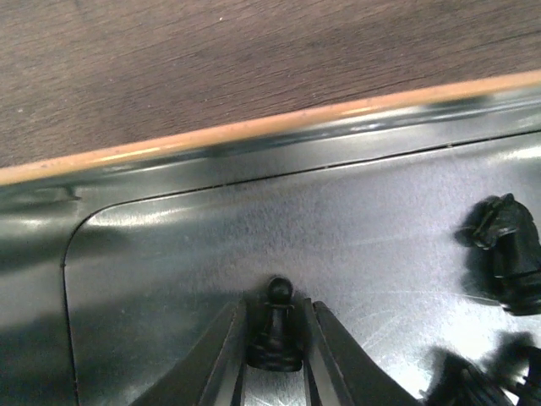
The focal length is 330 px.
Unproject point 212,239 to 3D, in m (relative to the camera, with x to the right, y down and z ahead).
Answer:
(-0.018, 0.012, 0.103)

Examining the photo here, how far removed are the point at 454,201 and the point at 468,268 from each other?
21mm

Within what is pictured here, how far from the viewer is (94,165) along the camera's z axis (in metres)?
0.05

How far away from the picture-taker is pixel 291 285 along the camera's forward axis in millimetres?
100

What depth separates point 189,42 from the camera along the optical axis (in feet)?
0.36

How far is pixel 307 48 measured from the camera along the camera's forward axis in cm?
11.0

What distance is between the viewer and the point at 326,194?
10.2cm

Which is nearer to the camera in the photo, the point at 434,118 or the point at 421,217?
the point at 434,118

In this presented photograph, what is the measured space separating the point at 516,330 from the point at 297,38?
0.11 metres

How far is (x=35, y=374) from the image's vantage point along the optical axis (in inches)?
3.95

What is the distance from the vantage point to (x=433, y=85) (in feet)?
0.35

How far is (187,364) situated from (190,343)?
0.05 metres

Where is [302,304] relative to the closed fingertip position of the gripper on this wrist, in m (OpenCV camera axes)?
(0.008, -0.005, 0.001)

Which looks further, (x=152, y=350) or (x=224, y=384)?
(x=152, y=350)

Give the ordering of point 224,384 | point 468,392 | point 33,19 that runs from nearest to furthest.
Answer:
point 224,384 → point 468,392 → point 33,19

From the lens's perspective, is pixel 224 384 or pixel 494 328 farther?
pixel 494 328

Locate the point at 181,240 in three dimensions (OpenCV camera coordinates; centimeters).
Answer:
(-2.8, 1.2, 10.4)

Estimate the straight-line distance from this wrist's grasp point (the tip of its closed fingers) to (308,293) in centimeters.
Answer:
1.4

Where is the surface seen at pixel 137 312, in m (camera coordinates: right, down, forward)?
(-0.041, 0.034, 0.102)

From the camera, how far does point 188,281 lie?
10.2 centimetres

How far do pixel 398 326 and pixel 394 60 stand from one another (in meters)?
0.09

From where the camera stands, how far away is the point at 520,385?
0.09 meters

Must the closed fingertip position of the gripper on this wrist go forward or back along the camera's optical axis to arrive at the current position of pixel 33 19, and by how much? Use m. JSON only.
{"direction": "forward", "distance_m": 0.018}

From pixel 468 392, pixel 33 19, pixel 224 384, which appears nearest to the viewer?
pixel 224 384

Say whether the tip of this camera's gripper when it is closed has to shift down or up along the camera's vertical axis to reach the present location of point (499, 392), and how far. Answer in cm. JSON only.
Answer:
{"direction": "down", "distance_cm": 1.8}

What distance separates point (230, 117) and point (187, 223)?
0.122ft

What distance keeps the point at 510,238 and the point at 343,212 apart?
46 mm
